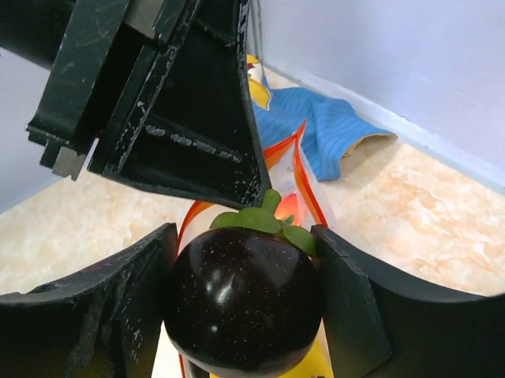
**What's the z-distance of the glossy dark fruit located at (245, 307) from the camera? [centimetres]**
9.9

